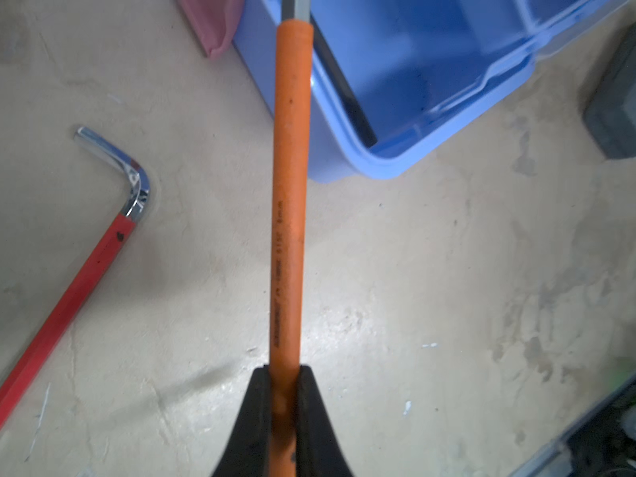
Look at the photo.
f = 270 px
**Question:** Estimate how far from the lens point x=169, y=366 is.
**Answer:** About 158 millimetres

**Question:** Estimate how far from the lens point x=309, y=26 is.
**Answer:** About 72 millimetres

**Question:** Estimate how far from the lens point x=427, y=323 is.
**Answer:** About 241 millimetres

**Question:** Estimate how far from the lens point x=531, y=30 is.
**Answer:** About 137 millimetres

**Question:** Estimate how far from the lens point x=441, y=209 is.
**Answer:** About 247 millimetres

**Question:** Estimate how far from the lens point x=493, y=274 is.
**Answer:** About 272 millimetres

